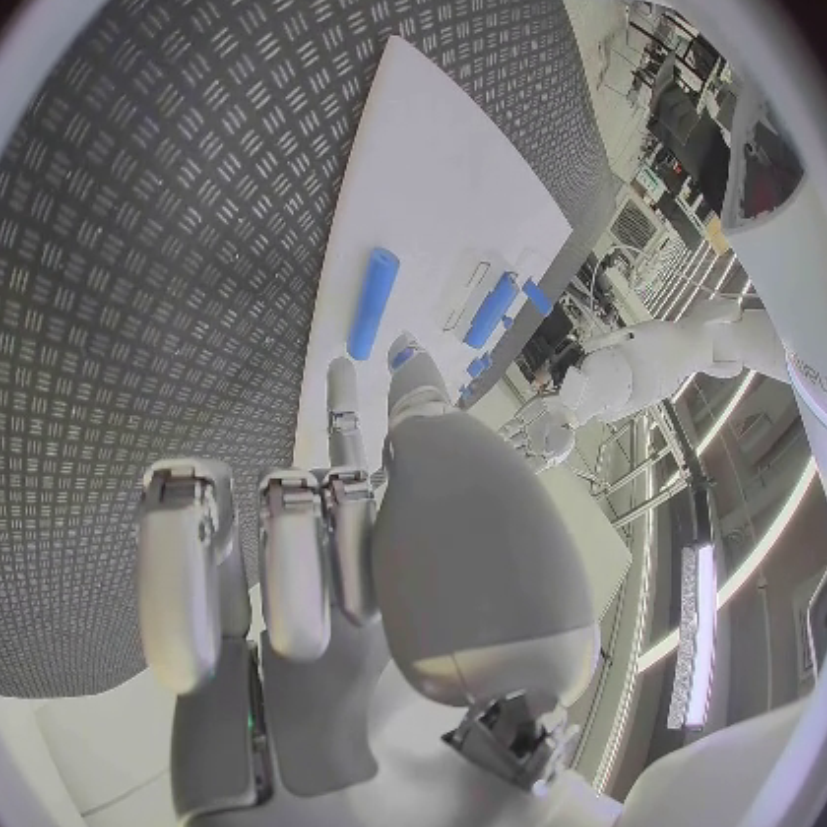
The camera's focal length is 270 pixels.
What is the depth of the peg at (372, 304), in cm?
12.3
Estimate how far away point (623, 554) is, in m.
1.040
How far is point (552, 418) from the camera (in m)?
0.422
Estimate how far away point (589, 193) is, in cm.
25.0
